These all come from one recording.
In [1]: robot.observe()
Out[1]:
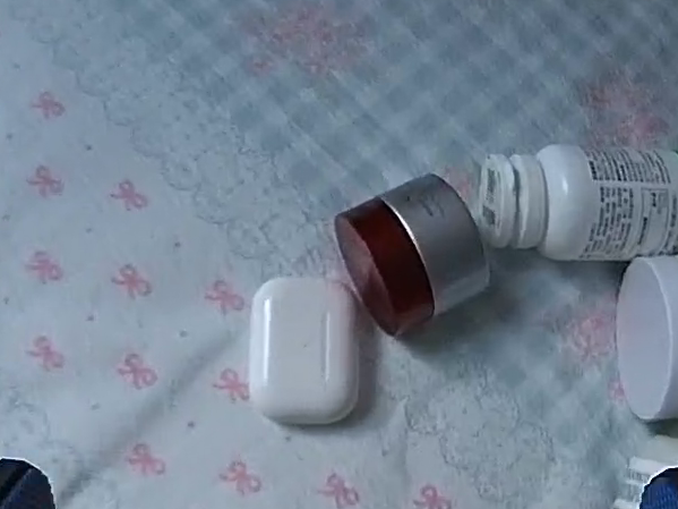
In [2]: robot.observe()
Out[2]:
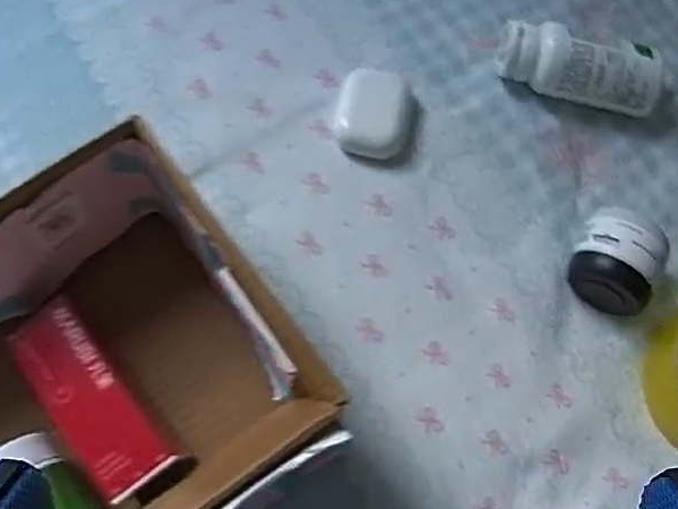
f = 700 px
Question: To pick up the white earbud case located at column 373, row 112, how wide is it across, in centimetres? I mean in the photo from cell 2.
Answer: 5.0

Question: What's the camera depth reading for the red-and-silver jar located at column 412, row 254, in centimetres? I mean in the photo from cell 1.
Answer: 25.2

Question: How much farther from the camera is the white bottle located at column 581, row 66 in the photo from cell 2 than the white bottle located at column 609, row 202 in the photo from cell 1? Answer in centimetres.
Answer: 14.7

